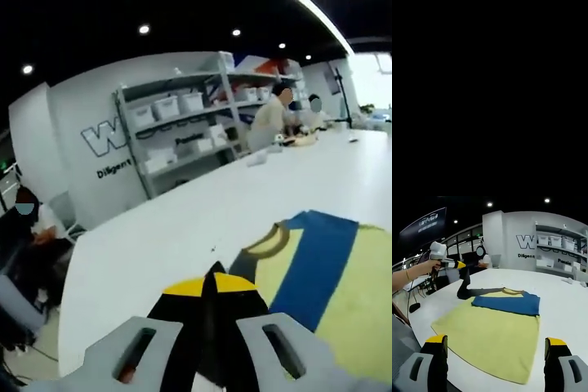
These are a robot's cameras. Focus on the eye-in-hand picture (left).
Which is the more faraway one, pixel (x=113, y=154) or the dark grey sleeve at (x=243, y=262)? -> pixel (x=113, y=154)
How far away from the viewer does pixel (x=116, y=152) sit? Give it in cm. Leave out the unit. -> 224
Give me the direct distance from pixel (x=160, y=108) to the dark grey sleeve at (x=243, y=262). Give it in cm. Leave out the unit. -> 198
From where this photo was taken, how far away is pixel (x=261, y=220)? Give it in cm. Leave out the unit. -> 45
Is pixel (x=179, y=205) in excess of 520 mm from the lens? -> Yes
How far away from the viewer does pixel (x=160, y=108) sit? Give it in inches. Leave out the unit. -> 73
